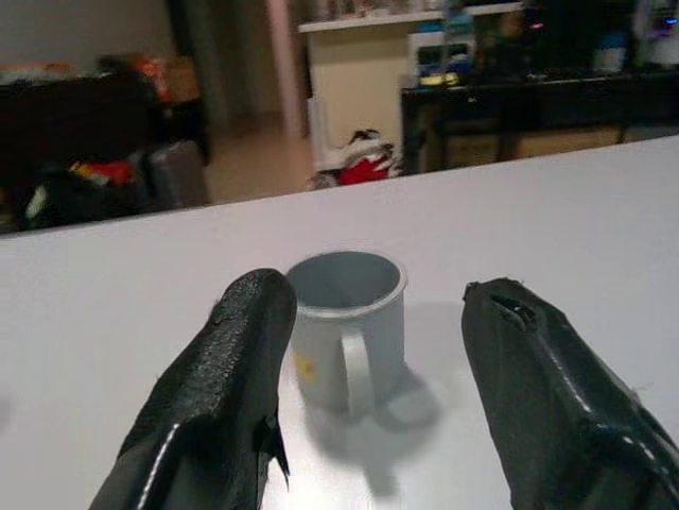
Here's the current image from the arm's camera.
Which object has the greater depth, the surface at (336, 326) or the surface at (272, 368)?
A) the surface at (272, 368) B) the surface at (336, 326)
B) the surface at (336, 326)
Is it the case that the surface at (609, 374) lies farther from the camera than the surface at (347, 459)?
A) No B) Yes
A) No
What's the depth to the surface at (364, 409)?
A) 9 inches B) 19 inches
A) 9 inches
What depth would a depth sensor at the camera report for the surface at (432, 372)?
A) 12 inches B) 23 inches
A) 12 inches
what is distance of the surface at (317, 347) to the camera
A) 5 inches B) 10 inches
B) 10 inches
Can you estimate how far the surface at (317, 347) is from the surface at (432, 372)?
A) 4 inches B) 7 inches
A) 4 inches
